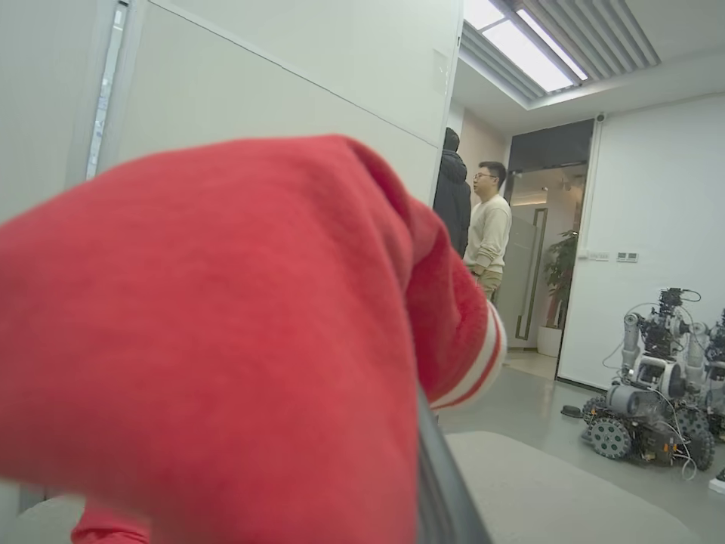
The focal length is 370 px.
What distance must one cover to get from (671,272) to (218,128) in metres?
3.51

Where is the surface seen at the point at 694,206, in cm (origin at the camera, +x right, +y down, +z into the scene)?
(256.0, -50.5, 297.9)

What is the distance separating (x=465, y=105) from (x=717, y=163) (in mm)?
2106

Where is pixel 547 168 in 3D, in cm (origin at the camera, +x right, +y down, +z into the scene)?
(190.4, -106.9, 395.0)

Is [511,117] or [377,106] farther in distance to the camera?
[511,117]

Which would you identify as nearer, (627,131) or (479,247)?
(479,247)

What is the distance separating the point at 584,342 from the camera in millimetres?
3362

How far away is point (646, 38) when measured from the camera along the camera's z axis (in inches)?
110.21

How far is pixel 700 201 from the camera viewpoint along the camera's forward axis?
9.716 ft

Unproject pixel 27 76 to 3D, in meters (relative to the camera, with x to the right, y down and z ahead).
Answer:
(-0.635, -0.373, 0.622)

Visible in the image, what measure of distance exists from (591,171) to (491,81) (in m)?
1.26

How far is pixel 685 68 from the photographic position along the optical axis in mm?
2847

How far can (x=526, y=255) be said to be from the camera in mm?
4344

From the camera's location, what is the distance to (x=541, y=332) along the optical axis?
425.0 cm

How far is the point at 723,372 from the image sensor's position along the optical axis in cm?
232.1

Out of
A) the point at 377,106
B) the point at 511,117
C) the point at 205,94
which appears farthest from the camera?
the point at 511,117

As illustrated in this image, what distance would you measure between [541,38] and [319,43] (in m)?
2.81

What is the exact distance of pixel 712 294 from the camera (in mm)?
2813

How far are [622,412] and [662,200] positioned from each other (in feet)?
7.07

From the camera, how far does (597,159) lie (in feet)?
11.69

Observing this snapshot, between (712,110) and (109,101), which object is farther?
(712,110)

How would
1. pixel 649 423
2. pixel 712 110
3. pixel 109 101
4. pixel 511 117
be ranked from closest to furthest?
pixel 109 101 < pixel 649 423 < pixel 712 110 < pixel 511 117

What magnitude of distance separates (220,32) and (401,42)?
61.1cm
